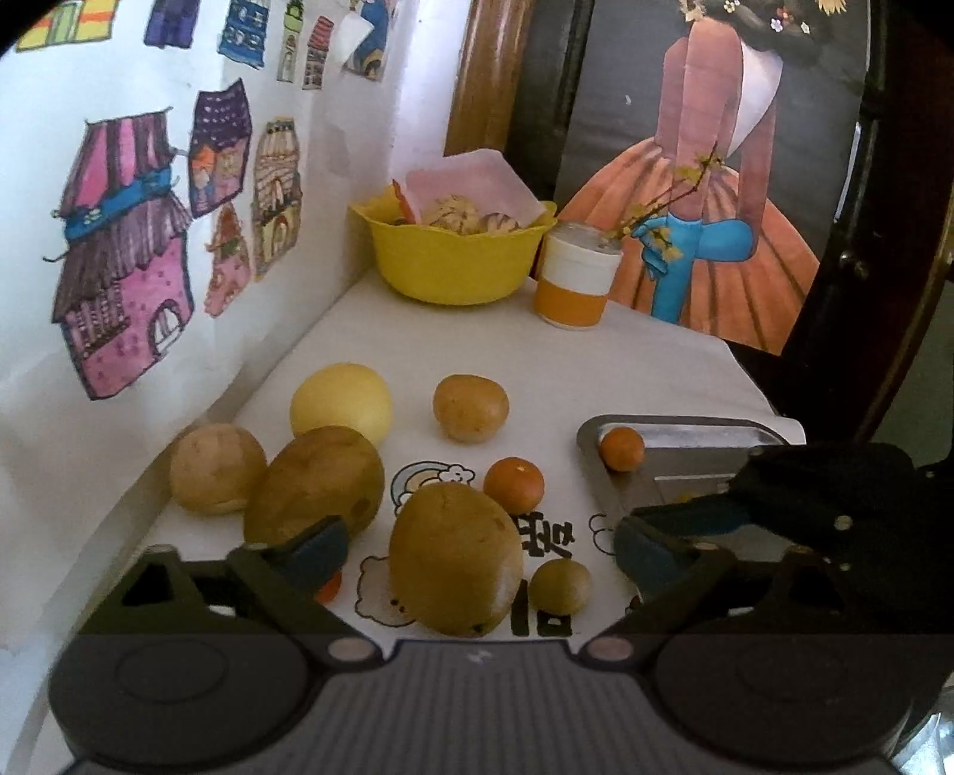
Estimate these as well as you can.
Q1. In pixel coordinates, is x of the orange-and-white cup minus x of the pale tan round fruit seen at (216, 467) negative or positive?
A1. positive

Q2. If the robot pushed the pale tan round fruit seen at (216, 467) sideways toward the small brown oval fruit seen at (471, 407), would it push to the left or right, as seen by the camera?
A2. right

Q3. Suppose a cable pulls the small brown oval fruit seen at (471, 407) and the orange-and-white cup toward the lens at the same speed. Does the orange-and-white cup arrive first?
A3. no

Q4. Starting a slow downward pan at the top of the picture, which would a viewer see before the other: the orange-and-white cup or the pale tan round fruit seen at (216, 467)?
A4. the orange-and-white cup

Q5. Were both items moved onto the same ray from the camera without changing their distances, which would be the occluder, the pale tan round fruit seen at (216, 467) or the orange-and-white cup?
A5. the pale tan round fruit

